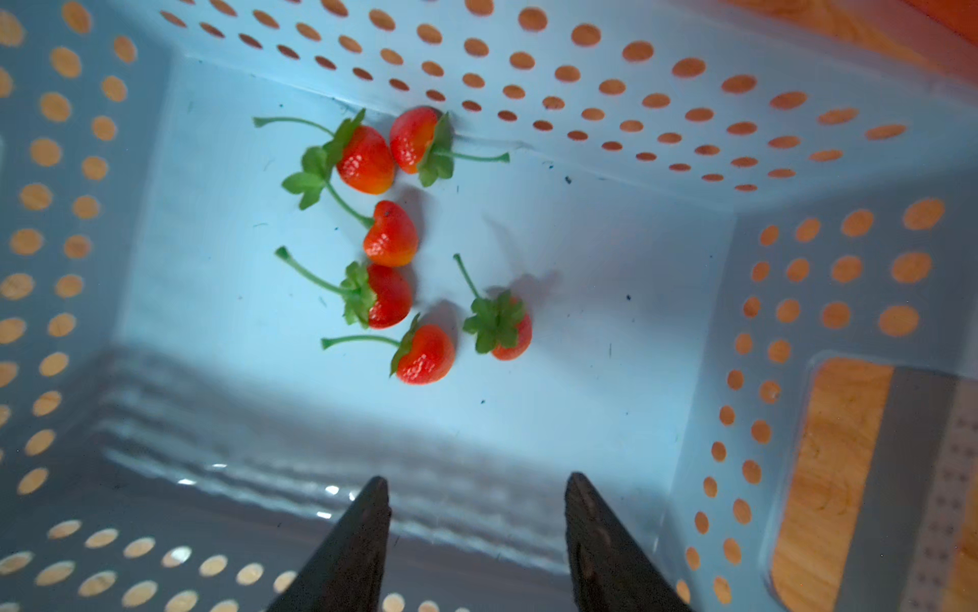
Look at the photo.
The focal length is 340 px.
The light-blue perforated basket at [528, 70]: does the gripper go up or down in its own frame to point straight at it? up
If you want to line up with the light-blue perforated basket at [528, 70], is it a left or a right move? right
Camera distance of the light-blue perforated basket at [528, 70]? 0.112 m
